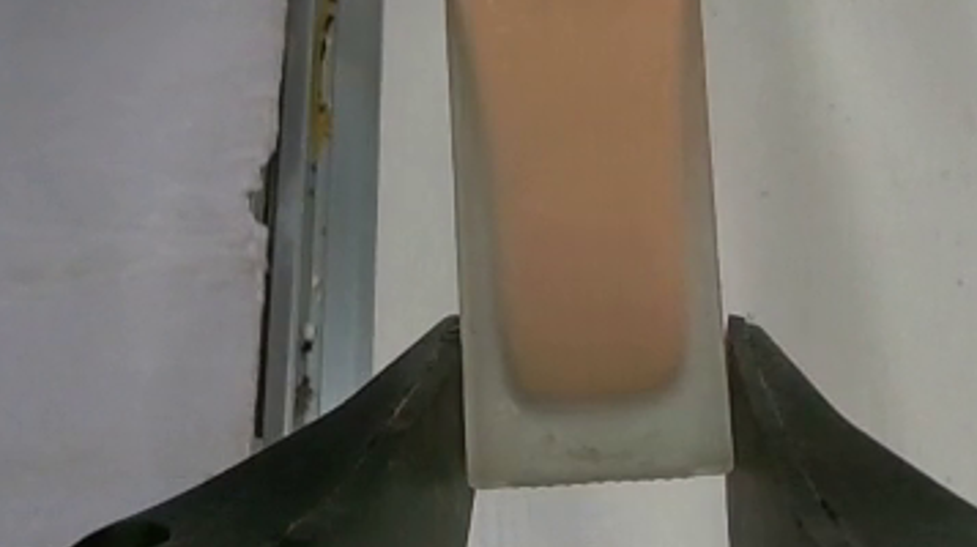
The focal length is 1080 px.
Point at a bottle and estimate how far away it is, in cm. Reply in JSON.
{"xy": [587, 233], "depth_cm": 12.9}
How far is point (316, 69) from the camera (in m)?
0.400
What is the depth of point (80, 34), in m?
0.400
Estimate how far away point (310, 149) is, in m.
0.389
